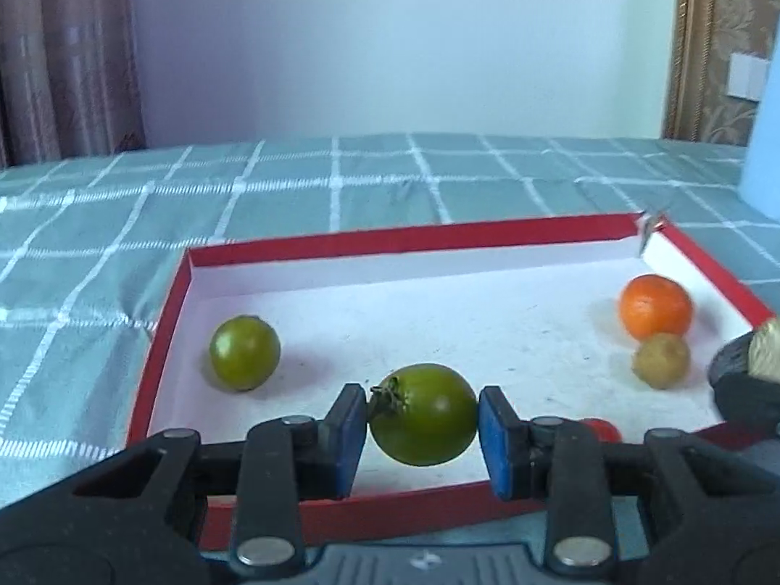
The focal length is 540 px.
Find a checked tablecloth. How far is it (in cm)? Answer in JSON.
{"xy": [40, 255], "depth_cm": 35.2}
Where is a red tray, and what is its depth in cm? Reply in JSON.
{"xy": [166, 314], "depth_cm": 24.8}
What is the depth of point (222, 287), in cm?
31.1
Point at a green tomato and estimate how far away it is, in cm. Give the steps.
Position in the image: (423, 412)
Opposite edges: (422, 363), (422, 467)
Span in the image = 467 - 363 = 104 px
True span: about 3.0 cm
Depth = focal length * true span / span in the image = 540 * 3.0 / 104 = 15.6 cm
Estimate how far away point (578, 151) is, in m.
0.629
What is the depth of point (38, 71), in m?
0.775
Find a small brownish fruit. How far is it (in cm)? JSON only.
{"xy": [660, 359], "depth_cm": 24.6}
